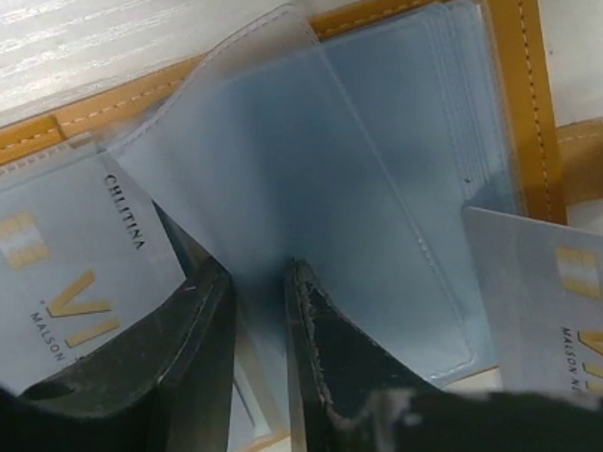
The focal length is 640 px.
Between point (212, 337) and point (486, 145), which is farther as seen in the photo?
point (486, 145)

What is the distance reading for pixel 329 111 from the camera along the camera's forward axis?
13.0 centimetres

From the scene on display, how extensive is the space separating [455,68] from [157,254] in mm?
74

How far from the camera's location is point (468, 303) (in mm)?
156

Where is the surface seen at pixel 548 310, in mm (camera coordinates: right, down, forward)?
(53, 18, 140)

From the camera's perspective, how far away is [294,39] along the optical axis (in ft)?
0.413

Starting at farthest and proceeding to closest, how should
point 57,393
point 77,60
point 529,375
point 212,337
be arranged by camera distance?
point 529,375 → point 77,60 → point 212,337 → point 57,393

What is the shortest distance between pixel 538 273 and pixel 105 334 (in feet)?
0.316

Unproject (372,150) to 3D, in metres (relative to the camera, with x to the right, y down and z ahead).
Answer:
(0.015, -0.016, 0.135)

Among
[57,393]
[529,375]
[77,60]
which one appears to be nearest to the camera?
[57,393]

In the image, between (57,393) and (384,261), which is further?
(384,261)

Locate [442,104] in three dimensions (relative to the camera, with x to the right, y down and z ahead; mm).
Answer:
(30, -26, 135)

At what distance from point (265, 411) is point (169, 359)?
81mm

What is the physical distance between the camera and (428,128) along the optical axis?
13.6 cm

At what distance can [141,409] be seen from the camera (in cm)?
6.2

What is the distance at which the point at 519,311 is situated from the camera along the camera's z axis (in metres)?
0.147

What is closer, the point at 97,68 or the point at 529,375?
the point at 97,68

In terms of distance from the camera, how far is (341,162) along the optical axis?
0.441ft

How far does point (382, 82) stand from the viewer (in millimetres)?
130

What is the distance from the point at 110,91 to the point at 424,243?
7.6cm

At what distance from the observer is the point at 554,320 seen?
0.460 ft

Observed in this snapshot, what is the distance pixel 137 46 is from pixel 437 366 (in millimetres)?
103

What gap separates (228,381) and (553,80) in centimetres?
9.7
